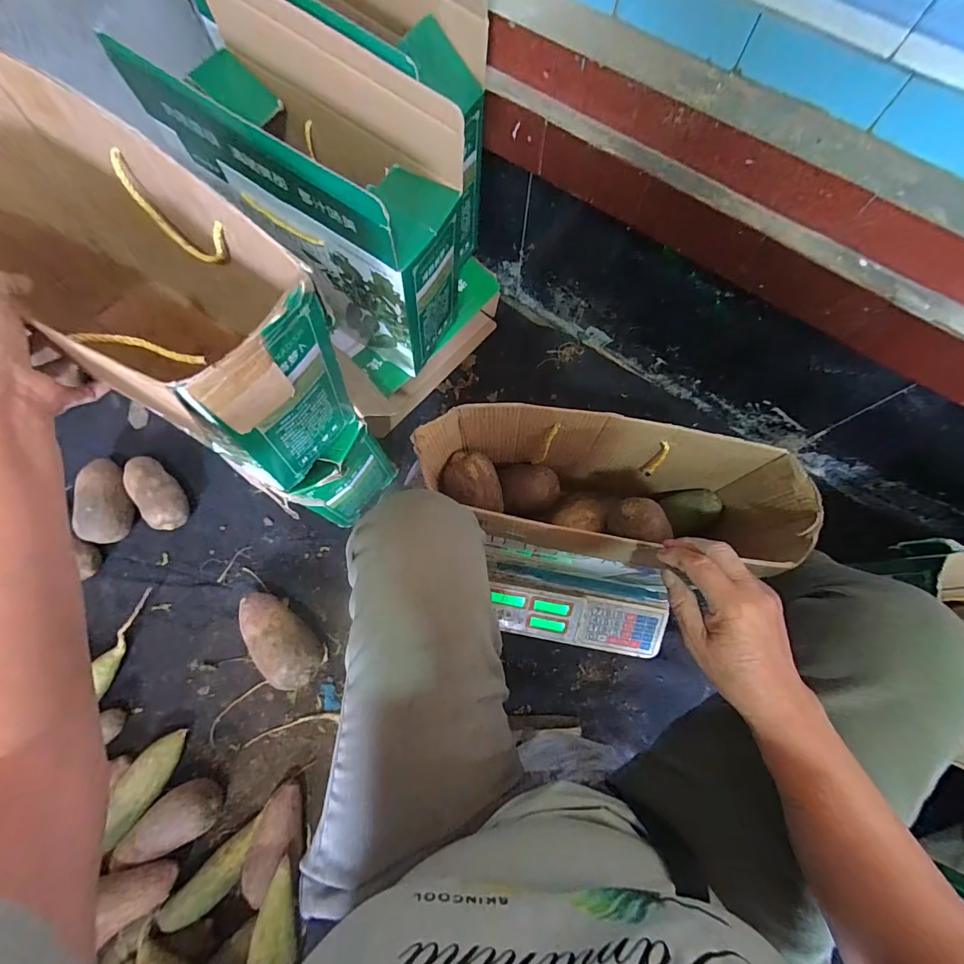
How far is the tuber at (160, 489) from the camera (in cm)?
78.3
